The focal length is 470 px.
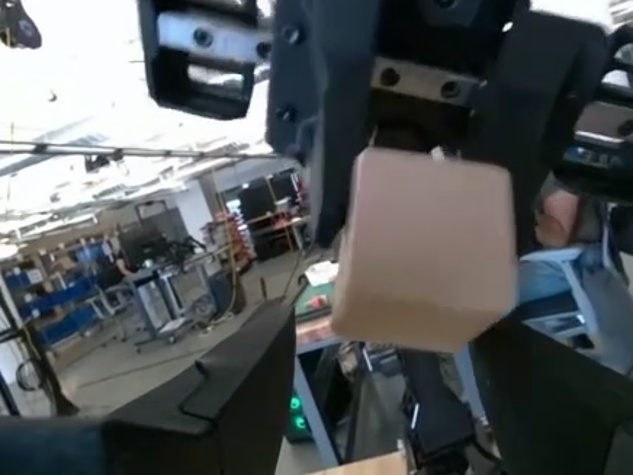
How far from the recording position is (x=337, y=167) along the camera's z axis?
0.359 ft

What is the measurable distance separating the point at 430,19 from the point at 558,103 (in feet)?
0.15

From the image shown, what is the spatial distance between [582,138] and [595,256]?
5.896 ft

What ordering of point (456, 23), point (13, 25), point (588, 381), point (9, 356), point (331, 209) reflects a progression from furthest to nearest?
point (9, 356) → point (13, 25) → point (456, 23) → point (331, 209) → point (588, 381)

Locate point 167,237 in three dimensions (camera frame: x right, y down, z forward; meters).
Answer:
(-1.715, 0.002, 5.581)

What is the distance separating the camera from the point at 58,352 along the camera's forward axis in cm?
529.4

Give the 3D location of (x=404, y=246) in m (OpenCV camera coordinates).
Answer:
(0.016, 0.002, 0.084)

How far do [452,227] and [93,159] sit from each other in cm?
578.6

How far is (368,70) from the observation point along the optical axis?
4.55 inches

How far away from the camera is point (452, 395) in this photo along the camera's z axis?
0.55 meters

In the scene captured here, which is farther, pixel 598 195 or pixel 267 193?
pixel 267 193

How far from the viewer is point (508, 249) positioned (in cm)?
8.3

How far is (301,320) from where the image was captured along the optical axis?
186.3 centimetres

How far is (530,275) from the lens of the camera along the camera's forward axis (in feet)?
5.95

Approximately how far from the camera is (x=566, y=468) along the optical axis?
0.219 ft

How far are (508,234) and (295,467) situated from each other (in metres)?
2.36

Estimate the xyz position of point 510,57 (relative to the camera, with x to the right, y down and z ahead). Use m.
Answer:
(0.052, -0.049, 0.124)

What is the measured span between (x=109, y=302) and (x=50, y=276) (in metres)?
0.67

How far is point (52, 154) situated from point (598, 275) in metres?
5.06

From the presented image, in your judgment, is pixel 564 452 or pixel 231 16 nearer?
pixel 564 452

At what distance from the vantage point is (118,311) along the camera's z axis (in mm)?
5515

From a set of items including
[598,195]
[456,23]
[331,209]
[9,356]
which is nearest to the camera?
[331,209]

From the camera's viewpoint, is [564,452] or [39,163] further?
[39,163]
